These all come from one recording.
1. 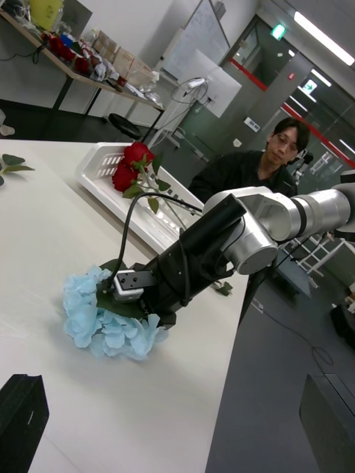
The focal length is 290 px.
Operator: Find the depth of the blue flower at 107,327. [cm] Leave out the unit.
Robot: 42
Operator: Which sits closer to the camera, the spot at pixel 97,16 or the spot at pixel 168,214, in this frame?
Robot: spot at pixel 168,214
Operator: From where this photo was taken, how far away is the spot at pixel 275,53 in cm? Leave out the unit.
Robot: 459
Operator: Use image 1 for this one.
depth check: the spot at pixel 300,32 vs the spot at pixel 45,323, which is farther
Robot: spot at pixel 300,32
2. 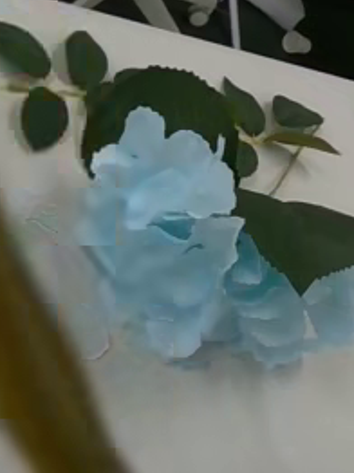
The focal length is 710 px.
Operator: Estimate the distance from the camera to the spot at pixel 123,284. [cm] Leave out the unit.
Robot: 37
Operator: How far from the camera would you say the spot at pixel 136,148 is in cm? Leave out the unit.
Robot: 37
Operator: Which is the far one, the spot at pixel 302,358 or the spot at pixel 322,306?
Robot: spot at pixel 302,358
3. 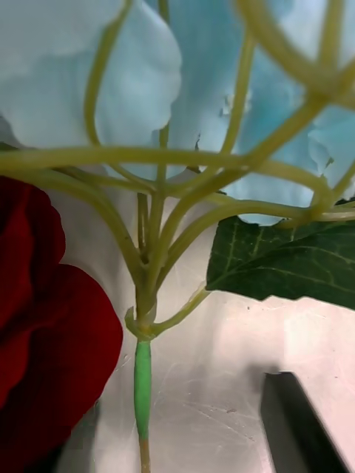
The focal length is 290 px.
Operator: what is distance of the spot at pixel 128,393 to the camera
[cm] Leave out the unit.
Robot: 11
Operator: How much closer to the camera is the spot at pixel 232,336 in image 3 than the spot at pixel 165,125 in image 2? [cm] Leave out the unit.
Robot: 27
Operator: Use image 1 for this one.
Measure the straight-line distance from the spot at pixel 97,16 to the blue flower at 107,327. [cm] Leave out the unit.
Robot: 307
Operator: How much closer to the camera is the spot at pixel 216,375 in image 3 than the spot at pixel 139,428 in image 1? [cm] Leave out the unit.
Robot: 29
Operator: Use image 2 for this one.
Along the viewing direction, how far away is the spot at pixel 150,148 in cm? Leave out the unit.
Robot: 37
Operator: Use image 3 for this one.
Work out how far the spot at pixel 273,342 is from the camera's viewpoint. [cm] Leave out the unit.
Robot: 10
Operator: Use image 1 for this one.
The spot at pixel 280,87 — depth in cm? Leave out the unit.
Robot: 453
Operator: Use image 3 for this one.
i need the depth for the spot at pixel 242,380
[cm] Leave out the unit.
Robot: 10
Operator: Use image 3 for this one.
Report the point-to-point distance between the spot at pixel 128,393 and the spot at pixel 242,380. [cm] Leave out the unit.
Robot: 4
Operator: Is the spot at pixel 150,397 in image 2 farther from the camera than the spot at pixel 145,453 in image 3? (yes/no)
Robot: Yes
